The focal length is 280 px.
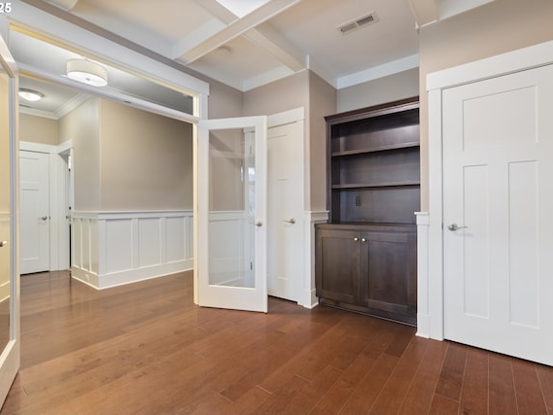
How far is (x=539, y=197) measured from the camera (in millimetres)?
1961

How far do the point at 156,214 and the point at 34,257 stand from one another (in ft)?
7.61

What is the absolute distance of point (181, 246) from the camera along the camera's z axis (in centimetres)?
493

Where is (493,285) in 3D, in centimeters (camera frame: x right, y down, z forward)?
(164, 59, 214)

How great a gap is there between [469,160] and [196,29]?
2659 mm

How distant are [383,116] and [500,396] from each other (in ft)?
8.88

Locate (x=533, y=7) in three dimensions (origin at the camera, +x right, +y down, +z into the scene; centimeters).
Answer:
(181, -142, 199)

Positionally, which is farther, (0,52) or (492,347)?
(492,347)

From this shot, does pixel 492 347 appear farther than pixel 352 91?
No

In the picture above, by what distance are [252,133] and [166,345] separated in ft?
7.31

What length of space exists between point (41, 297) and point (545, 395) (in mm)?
4860

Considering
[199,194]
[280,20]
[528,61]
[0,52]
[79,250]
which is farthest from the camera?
[79,250]

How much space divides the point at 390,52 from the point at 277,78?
128 centimetres

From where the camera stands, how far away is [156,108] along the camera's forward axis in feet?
9.17

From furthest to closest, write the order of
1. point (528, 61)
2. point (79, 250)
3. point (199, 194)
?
1. point (79, 250)
2. point (199, 194)
3. point (528, 61)

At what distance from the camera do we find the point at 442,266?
233cm

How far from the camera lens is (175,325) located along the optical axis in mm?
2701

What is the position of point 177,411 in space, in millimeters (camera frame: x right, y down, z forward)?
(-541, 1114, 1551)

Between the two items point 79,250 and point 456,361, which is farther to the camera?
point 79,250

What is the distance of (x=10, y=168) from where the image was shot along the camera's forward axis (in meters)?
1.83

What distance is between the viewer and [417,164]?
3.18 m

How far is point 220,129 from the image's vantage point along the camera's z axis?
10.5 ft

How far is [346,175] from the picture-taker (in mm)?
3681
